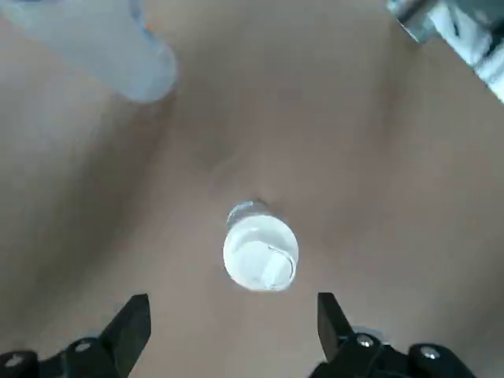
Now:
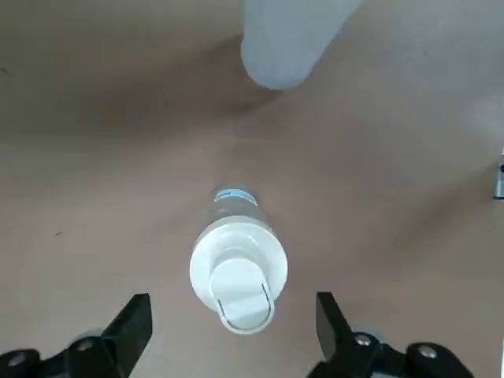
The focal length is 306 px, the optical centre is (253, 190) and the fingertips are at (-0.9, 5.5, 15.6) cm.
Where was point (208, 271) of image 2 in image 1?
[234, 260]
